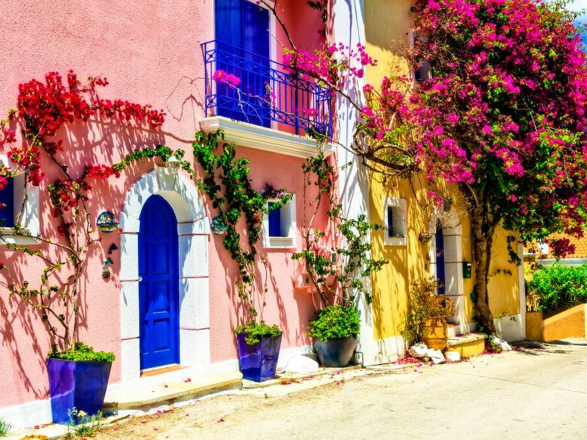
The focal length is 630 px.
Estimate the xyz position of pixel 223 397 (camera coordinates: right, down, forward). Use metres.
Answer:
(-0.92, 2.31, 8.16)

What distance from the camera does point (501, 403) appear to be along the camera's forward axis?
827 centimetres

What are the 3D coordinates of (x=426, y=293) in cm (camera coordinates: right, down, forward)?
(252, 140, 1192)

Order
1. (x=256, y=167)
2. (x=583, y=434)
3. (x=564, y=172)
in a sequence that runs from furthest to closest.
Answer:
1. (x=564, y=172)
2. (x=256, y=167)
3. (x=583, y=434)

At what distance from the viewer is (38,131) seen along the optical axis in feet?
21.8

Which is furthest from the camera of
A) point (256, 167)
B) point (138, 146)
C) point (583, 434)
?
point (256, 167)

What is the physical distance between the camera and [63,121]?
6.84 m

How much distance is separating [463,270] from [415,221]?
1951 mm

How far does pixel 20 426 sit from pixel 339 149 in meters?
6.85

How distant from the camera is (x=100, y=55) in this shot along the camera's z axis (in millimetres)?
7422

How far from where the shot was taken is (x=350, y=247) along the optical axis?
10.8m

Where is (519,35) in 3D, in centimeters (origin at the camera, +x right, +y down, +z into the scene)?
(430, -353, 1198)

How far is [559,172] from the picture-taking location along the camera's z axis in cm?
1161

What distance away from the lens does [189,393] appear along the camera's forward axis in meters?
7.72

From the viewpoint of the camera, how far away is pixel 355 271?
35.7 feet

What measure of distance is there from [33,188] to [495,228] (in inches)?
429

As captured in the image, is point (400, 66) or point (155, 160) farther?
point (400, 66)

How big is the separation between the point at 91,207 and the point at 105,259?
25.3 inches

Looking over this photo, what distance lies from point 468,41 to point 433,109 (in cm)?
159

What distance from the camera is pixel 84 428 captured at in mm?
6342

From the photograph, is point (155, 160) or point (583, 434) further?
point (155, 160)

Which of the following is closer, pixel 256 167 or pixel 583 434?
pixel 583 434

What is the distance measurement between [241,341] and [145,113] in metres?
3.45
